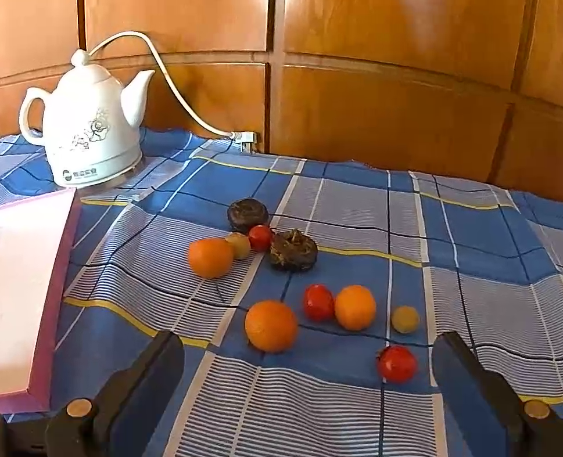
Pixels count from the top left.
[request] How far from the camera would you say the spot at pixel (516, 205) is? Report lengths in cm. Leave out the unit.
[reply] 47.1
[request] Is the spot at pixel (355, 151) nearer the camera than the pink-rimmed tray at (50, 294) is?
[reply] no
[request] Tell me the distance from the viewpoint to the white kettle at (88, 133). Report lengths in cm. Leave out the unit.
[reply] 41.4
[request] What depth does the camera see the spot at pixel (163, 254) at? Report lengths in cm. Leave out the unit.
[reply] 35.0
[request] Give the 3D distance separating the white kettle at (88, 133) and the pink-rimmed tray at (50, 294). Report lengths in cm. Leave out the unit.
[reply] 24.5
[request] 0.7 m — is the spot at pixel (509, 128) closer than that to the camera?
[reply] yes
